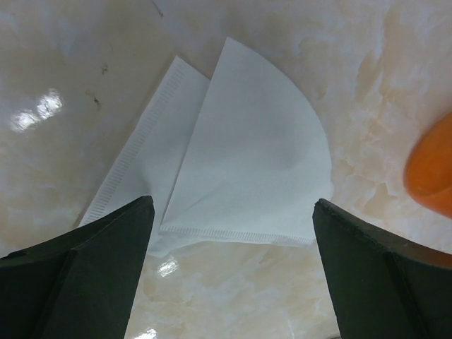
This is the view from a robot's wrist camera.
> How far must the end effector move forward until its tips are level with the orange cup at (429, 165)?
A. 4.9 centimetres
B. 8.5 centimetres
A. 4.9 centimetres
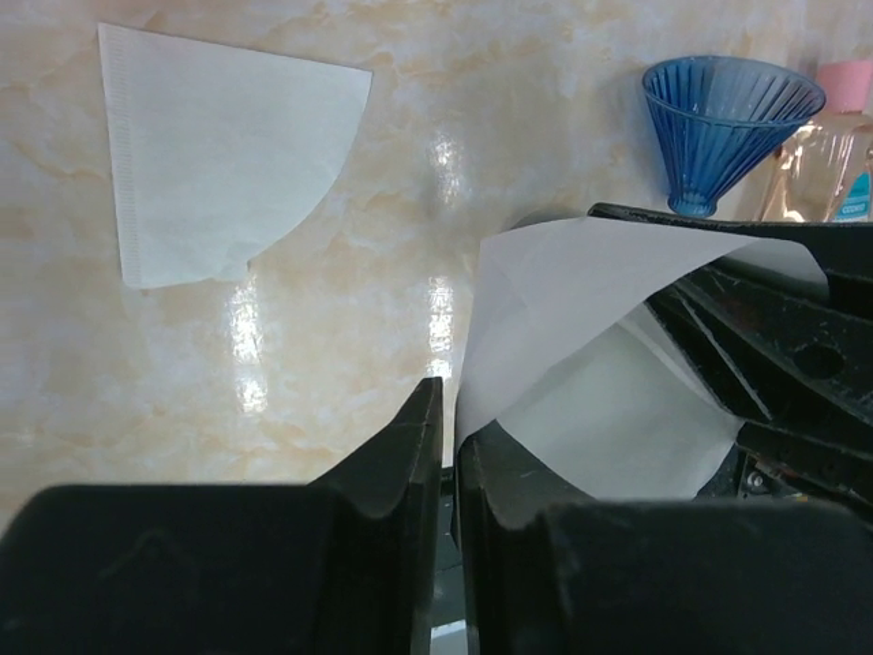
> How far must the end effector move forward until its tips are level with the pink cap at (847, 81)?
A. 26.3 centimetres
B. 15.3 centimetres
A. 26.3 centimetres
